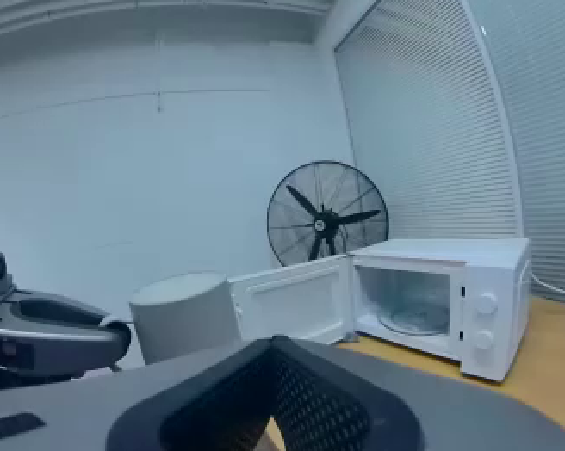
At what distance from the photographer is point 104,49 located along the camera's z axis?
149.3cm

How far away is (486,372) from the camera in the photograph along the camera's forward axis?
1.380 feet

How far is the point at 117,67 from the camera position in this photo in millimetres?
1535

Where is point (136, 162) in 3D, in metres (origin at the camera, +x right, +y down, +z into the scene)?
(-0.985, -0.420, 1.589)

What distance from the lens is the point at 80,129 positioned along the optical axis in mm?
1458

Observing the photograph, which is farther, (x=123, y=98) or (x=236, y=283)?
(x=123, y=98)

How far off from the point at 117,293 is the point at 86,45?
188.6 cm

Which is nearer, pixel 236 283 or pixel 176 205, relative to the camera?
pixel 236 283

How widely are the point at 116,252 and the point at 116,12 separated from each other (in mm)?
1918

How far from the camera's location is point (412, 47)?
3.735ft

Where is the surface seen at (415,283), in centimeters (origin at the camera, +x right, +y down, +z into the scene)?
(46.8, 20.5, 85.8)

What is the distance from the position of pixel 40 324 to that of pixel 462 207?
138.1 centimetres

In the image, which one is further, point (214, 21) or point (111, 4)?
point (214, 21)

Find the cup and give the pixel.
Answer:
(185, 315)

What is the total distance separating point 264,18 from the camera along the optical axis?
1897mm

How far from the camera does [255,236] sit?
5.885 ft

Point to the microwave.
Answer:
(445, 298)

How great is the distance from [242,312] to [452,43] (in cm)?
139.3

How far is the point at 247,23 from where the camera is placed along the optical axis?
1.848 metres
